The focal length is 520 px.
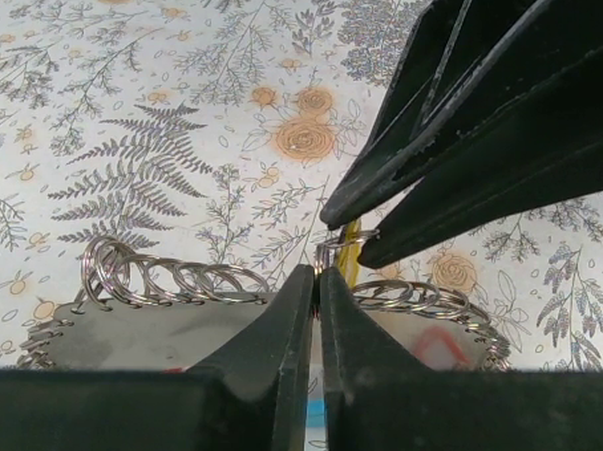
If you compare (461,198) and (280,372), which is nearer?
(280,372)

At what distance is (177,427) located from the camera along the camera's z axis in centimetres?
3.3

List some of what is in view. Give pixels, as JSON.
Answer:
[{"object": "keyring", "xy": [166, 279]}]

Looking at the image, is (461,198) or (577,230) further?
(577,230)

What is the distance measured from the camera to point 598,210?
1.055 feet

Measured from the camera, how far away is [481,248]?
12.06 inches

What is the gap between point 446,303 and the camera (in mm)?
162

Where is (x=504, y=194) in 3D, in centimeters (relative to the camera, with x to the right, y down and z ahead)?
(5.1, -0.8, 12.8)

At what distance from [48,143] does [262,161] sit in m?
0.15

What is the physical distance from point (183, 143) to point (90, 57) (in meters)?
0.14

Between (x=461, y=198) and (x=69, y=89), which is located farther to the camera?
(x=69, y=89)

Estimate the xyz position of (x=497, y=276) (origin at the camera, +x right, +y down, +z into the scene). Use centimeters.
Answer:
(11.4, 3.0, 29.5)

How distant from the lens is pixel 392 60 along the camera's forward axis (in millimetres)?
418

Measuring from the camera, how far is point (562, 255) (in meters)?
0.30

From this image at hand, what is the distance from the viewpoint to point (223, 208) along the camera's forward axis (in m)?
0.33

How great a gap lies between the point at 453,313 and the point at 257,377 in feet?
0.34

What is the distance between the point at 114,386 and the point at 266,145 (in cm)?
33.4

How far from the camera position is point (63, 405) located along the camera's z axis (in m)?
0.03
